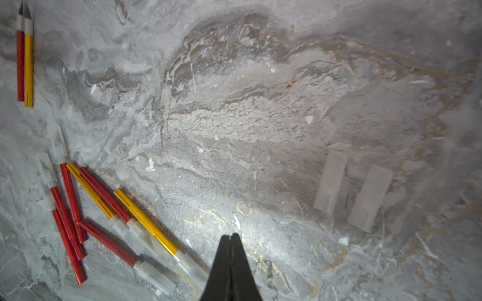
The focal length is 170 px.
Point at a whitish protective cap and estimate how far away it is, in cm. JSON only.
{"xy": [146, 271], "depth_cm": 17.5}
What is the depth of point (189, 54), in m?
0.163
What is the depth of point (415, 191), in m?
0.110
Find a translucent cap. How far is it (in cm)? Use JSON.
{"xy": [44, 164], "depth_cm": 22.8}
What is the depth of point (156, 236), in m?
0.170
